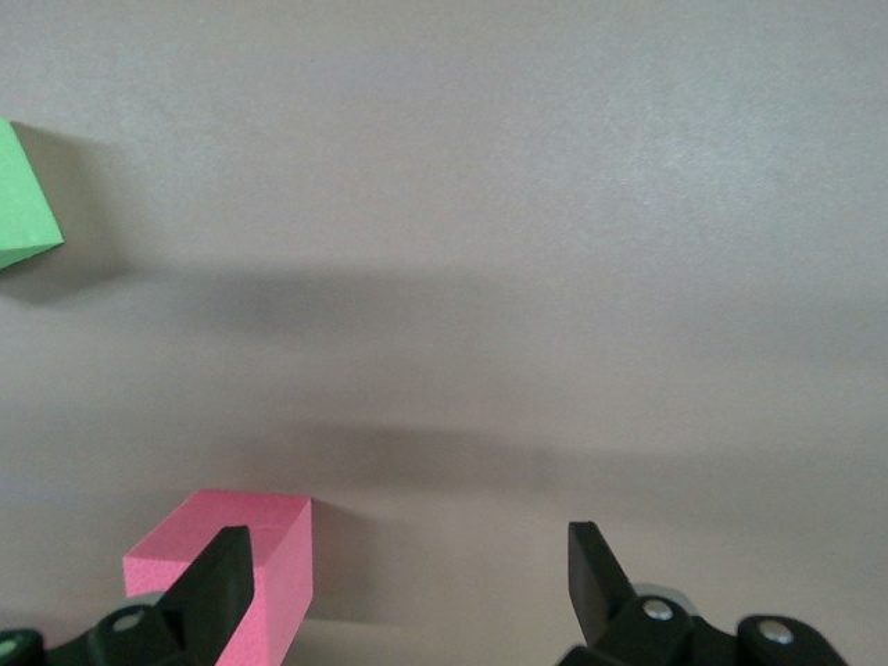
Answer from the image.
(1) What do the fingertips have to move, sideways, up/down and forward/back, to reach the green block at pixel 29,229?
[1] 0.174 m left / 0.098 m down / 0.086 m forward
[2] 0.174 m right / 0.098 m down / 0.086 m forward
[3] 0.174 m left / 0.098 m up / 0.086 m forward
[4] 0.174 m right / 0.098 m up / 0.086 m forward
Solution: [3]
(2) Tool tip moves 0.05 m along its heading. Still short of the pink block at pixel 279,519 afterwards?
[1] No
[2] Yes
Solution: [2]
(3) is the pink block at pixel 279,519 on the gripper's right side
[1] Yes
[2] No
Solution: [2]
